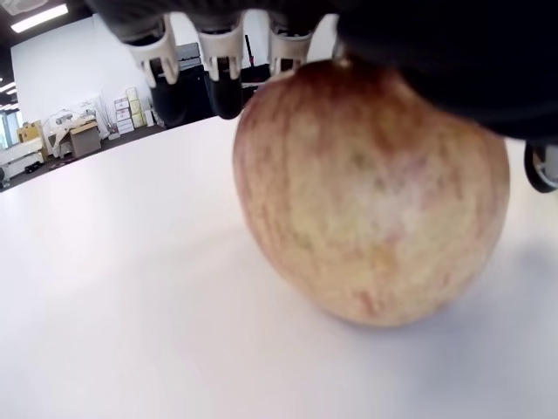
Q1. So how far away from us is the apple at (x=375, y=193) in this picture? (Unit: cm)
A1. 6.1 cm.

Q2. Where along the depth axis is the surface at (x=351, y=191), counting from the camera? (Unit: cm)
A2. 6.3 cm.

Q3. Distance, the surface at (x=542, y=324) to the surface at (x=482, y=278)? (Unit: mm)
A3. 31 mm.

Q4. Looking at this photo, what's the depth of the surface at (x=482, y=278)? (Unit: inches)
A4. 4.1 in.

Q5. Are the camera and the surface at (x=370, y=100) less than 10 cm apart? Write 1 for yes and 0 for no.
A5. 1

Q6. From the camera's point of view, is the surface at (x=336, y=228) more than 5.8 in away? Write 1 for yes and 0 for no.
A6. 0

